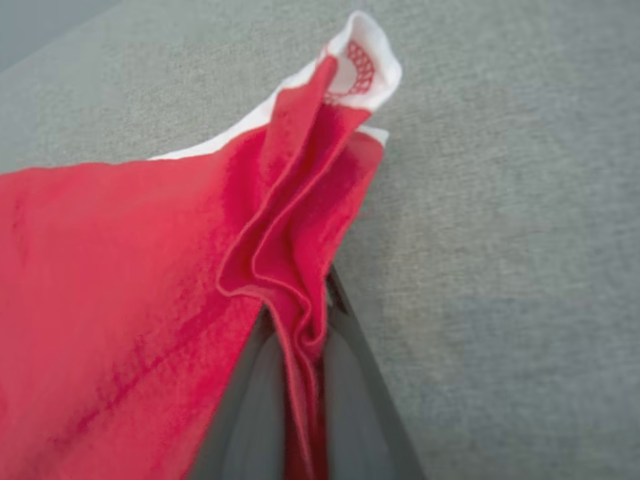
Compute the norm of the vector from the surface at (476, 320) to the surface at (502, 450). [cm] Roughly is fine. 4
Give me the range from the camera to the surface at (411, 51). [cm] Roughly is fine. 14
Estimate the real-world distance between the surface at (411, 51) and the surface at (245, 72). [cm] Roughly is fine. 8
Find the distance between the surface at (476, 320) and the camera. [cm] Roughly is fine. 11
